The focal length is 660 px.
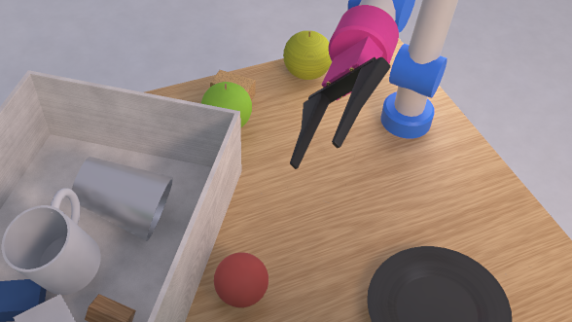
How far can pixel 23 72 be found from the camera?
6.917 ft

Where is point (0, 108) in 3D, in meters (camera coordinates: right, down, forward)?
(-0.368, -0.067, 0.857)

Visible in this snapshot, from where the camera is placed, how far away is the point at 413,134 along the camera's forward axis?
1.007m

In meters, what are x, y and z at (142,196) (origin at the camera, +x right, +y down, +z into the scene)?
(-0.176, 0.043, 0.809)

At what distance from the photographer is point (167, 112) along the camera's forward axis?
89.7 cm

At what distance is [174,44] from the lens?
7.332 ft

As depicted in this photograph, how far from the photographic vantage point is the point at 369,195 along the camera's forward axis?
0.938 metres

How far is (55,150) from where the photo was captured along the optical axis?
3.182ft

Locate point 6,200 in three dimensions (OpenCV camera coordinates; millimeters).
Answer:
(-382, 55, 904)

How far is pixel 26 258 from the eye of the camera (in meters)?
0.774

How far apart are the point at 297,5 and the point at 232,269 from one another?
1790 mm

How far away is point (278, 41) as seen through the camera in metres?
2.268

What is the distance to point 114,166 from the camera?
83.0 centimetres
